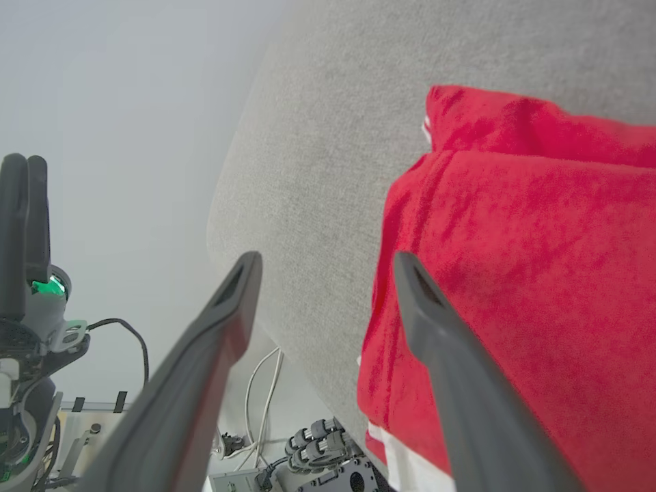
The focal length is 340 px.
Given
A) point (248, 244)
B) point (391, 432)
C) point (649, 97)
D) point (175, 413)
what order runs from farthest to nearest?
point (248, 244), point (391, 432), point (649, 97), point (175, 413)

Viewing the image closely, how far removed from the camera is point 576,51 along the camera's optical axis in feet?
0.460

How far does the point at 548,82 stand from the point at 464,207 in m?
0.070

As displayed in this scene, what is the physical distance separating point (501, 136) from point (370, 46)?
6.92 inches

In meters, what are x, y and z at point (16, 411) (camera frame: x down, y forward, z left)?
(0.101, 0.194, 0.190)

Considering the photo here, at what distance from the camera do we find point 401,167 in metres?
0.203

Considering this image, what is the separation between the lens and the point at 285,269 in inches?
11.12

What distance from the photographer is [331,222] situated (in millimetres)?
246

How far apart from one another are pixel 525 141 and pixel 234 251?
0.307 m

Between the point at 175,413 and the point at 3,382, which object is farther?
the point at 3,382

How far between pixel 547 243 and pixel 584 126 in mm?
46

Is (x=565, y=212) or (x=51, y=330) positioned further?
(x=51, y=330)

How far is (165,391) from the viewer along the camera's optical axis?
64mm

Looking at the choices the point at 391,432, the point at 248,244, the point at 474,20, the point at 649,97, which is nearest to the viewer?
the point at 649,97

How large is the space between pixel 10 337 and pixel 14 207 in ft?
0.228

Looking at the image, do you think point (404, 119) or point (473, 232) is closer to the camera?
point (473, 232)

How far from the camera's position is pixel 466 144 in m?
0.148

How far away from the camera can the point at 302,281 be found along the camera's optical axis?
26.0cm

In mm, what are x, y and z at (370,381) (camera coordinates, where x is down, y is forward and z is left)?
(65, 161, -20)

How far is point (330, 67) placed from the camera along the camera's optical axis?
1.005 feet

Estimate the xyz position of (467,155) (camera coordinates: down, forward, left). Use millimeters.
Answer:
(-38, 142, -59)

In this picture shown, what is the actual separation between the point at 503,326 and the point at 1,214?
24.6 centimetres

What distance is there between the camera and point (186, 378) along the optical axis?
0.067m
